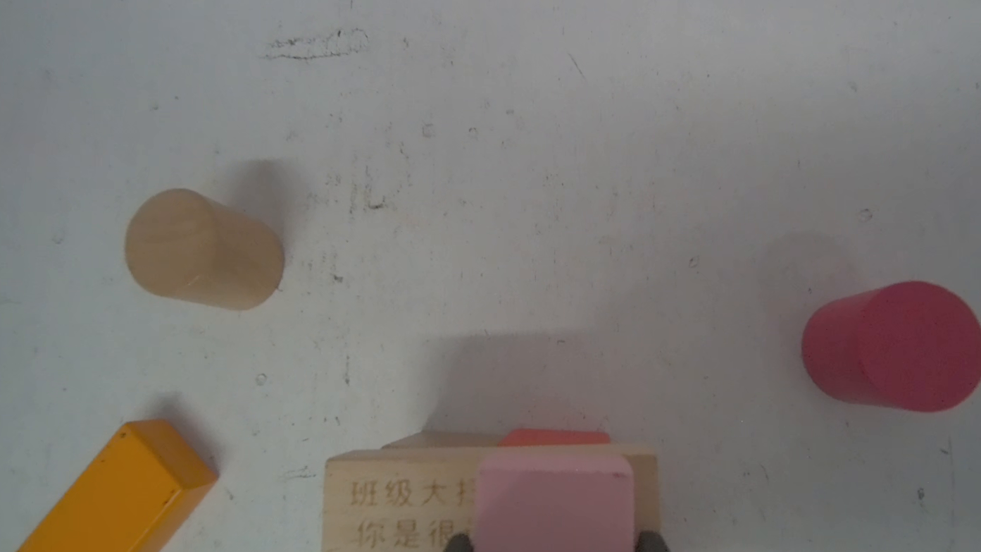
<question>Any idea how wide the tan cylinder located at (203, 254) is?</question>
<answer>27 mm</answer>
<question>the orange block located at (147, 480) vs the red cylinder located at (894, 345), which is further away</question>
<answer>The orange block</answer>
